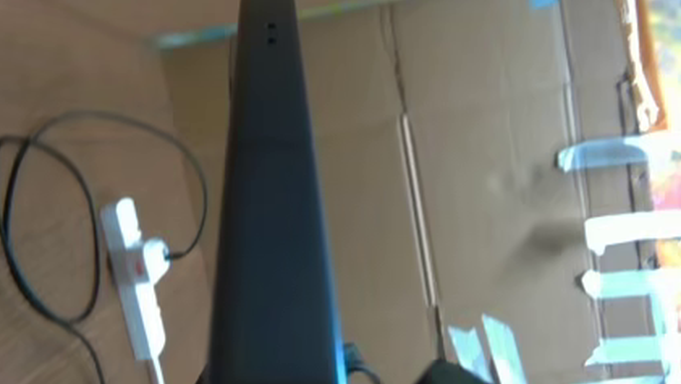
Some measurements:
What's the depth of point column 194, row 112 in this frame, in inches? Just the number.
41
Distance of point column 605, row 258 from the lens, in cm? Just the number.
106
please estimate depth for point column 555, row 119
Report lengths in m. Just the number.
1.03
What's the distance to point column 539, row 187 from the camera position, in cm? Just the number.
104
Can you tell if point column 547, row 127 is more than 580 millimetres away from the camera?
yes
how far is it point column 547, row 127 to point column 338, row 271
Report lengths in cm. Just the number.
48
